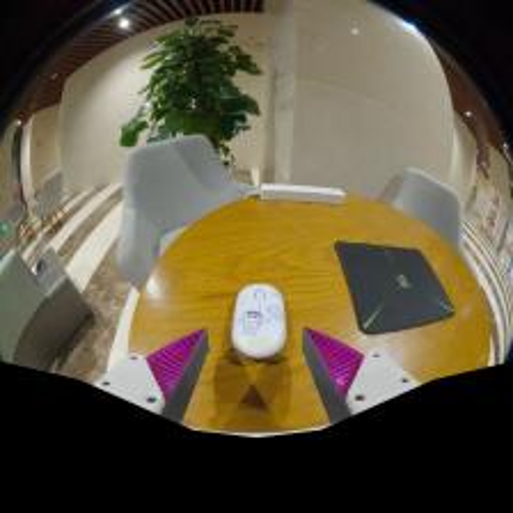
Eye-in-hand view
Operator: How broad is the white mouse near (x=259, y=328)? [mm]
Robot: 56
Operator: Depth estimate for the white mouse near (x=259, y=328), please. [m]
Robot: 0.205
